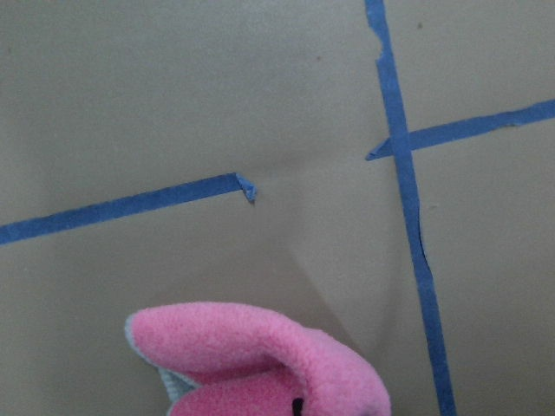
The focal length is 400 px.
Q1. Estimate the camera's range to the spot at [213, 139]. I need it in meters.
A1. Around 0.207 meters.

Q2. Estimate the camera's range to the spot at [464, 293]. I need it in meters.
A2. Around 0.225 meters.

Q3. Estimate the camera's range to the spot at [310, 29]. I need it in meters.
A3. Around 0.203 meters.

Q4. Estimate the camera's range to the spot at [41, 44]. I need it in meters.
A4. Around 0.197 meters.

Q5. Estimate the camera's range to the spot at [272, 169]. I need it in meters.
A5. Around 0.210 meters.

